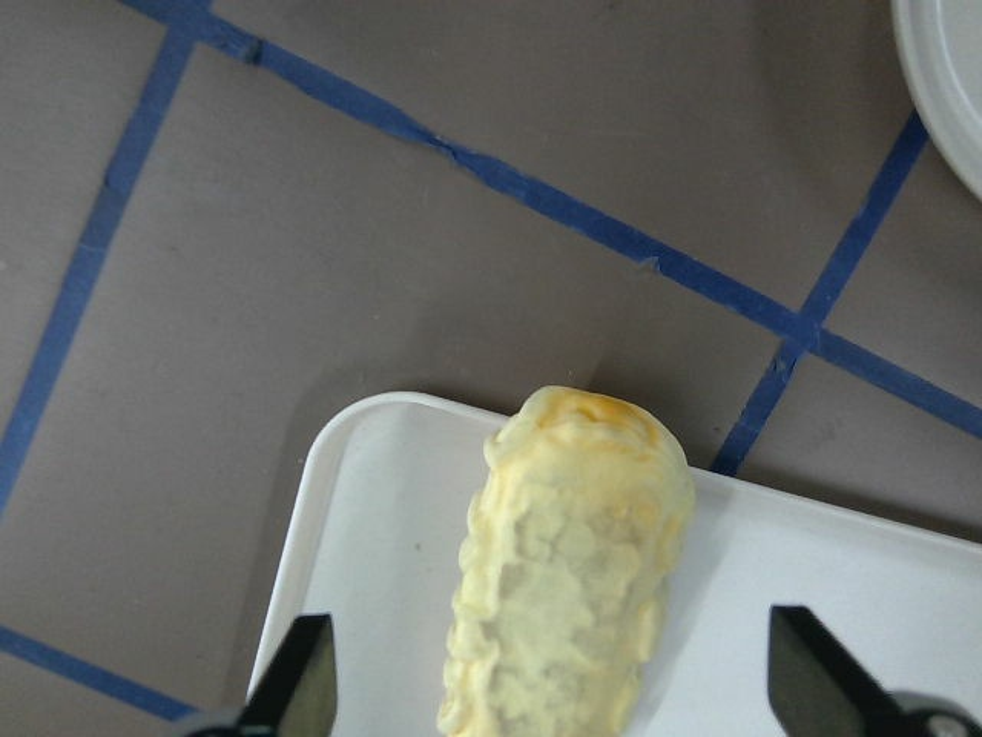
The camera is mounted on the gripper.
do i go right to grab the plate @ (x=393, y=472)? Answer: No
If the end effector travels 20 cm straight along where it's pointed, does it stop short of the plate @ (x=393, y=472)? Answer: No
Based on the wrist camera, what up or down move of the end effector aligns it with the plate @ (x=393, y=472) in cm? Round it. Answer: Just 1 cm up.
